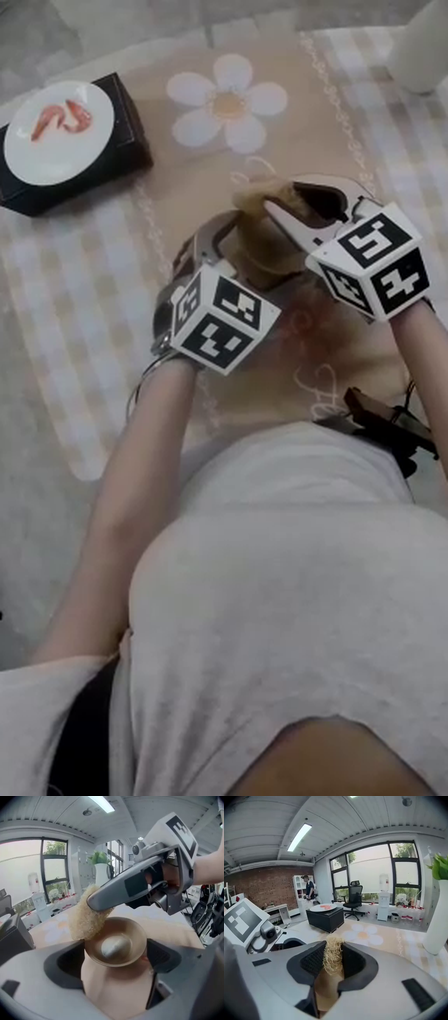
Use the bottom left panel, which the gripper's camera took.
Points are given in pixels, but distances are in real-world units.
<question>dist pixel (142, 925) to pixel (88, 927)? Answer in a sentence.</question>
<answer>I get 17.3 cm.</answer>
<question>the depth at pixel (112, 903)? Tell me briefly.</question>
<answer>Looks like 9.4 cm.</answer>
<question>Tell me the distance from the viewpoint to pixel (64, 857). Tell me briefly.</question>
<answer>Around 179.9 cm.</answer>
